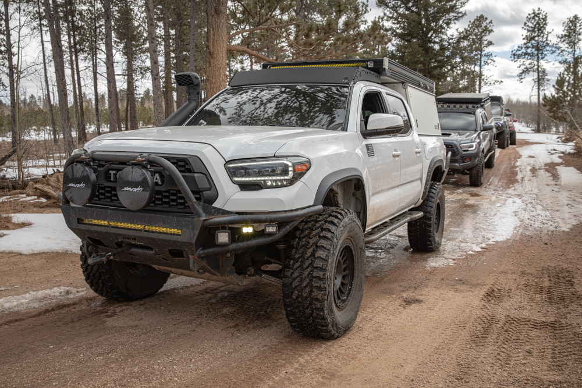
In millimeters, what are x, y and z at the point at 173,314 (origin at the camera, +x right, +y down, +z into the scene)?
(-1082, 1112, 4094)

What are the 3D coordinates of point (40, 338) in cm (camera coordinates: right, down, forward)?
(-201, 116, 355)

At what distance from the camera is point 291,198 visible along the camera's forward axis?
307 centimetres

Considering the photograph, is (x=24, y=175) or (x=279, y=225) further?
(x=24, y=175)

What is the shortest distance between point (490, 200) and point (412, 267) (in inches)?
229

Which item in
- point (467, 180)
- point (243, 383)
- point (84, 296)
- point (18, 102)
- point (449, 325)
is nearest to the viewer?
point (243, 383)

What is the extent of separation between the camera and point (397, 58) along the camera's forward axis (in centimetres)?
2609

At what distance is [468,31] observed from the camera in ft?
85.5

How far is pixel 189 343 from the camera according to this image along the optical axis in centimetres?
346

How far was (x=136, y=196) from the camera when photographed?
9.75 ft

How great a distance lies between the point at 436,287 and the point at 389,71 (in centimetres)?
259

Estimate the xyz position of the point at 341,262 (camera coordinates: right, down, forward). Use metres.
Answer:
(0.43, 0.57, 3.71)

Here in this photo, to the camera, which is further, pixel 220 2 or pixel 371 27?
pixel 371 27

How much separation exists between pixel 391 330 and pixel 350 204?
1237 mm

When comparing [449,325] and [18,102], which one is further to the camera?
[18,102]

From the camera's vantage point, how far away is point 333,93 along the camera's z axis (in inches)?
177

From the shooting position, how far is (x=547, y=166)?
15297mm

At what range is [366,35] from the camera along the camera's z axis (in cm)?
1172

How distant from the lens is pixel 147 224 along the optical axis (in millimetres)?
3018

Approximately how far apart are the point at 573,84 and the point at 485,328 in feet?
111

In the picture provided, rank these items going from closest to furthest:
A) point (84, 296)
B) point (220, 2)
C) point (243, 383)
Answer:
point (243, 383) → point (84, 296) → point (220, 2)

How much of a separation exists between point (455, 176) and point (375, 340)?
486 inches

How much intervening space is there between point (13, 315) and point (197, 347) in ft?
6.38
